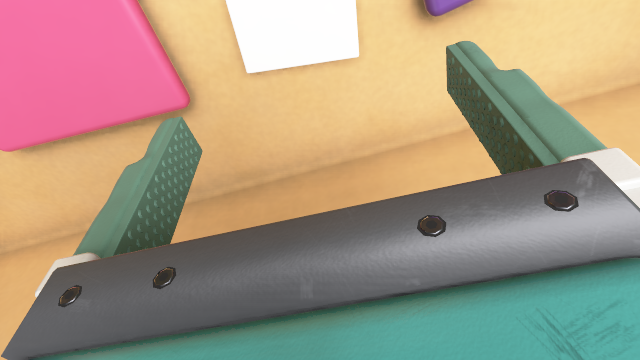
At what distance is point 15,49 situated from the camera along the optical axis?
246 mm

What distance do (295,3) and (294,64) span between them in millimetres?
44

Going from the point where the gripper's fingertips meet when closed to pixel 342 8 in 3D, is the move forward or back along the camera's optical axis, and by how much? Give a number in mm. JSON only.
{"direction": "forward", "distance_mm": 99}

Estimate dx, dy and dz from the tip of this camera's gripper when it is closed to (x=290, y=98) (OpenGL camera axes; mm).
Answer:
(-22, 37, -149)

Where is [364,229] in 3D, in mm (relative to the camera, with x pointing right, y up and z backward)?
(8, -9, -63)

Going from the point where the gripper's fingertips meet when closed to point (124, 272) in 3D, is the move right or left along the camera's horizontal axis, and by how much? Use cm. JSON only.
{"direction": "left", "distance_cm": 3.6}

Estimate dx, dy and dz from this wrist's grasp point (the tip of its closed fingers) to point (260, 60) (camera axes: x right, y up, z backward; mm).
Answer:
(-43, 60, -122)

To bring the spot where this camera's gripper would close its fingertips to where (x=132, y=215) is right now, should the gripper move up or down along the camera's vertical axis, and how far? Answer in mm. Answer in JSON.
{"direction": "down", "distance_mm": 44}

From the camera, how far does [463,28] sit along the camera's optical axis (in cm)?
26.5

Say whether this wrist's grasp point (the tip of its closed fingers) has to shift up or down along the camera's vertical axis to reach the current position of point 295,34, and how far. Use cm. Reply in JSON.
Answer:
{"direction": "up", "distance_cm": 7.5}

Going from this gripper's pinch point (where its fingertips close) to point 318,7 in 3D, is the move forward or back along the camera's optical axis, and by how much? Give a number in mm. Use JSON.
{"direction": "forward", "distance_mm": 98}

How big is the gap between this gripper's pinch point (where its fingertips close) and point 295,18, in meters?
0.133

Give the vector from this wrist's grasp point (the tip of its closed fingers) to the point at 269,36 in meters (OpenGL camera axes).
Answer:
(-0.034, 0.073, -0.110)

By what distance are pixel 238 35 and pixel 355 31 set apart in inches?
3.40

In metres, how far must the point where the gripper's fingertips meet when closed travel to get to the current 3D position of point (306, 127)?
0.170

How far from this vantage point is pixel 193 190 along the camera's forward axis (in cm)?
36.4

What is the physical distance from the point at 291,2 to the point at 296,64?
0.045 meters

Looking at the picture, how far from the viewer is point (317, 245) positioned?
6.3cm

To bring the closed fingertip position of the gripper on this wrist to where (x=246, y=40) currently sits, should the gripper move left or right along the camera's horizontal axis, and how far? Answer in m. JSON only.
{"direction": "left", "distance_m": 0.052}

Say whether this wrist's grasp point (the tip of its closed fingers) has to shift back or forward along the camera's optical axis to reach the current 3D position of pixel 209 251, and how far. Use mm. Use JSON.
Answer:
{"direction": "back", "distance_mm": 80}
